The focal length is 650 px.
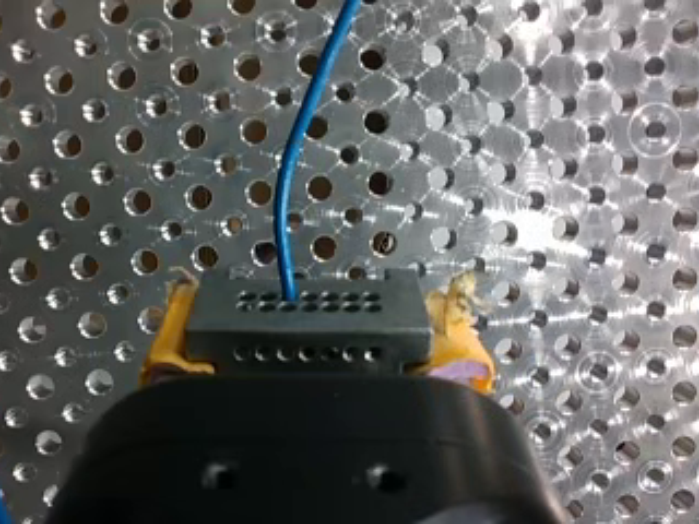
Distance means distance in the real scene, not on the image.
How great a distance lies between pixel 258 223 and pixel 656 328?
0.141 metres

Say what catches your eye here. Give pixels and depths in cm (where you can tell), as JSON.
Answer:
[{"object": "perforated metal table", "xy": [9, 143], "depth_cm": 20.7}, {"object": "thin blue cable", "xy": [287, 175]}]

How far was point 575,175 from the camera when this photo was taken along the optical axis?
22.3 centimetres

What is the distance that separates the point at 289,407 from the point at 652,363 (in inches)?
7.51

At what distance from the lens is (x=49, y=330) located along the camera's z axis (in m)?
0.216

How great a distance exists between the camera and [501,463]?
0.076 metres

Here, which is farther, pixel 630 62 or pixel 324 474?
pixel 630 62

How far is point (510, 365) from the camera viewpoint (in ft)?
0.755

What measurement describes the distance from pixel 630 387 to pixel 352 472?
190mm

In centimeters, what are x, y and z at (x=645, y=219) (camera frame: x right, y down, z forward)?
(9.9, -1.4, 22.7)

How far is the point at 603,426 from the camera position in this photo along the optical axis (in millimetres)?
236

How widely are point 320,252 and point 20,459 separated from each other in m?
0.127

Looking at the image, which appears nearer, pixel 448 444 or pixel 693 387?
pixel 448 444

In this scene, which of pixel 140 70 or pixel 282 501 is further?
pixel 140 70

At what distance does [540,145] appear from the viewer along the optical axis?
22.1cm

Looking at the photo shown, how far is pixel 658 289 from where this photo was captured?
9.08 inches

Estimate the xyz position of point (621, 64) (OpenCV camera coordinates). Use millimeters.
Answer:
(88, -64, 220)

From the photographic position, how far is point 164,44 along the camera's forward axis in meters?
0.207
